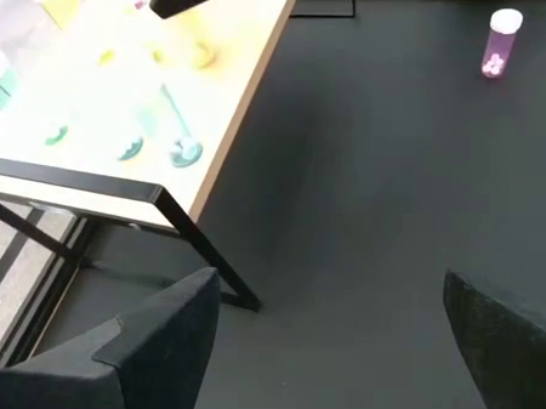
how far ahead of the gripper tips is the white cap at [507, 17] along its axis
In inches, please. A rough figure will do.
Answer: 12
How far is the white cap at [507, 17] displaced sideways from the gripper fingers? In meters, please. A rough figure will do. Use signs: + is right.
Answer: 0.19
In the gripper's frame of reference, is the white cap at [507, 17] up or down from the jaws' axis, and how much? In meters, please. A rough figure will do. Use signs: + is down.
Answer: -0.11
